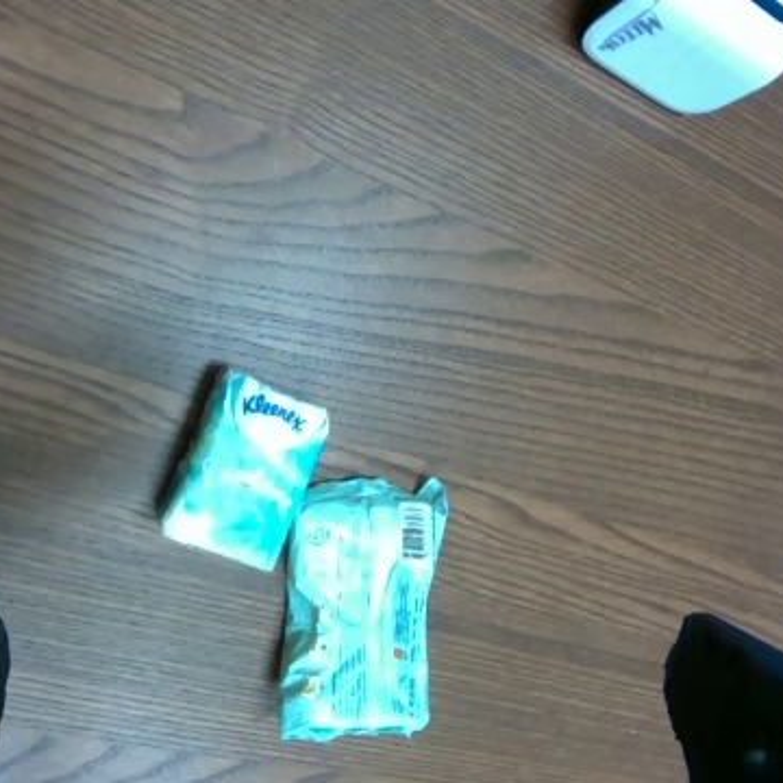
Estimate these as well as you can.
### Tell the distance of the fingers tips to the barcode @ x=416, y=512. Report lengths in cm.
24.2

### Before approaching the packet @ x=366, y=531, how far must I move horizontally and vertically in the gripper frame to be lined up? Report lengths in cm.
right by 1.8, then down by 12.7

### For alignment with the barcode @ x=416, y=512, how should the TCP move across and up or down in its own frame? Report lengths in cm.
right by 4.2, then down by 12.5

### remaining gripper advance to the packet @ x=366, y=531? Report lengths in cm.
19.1

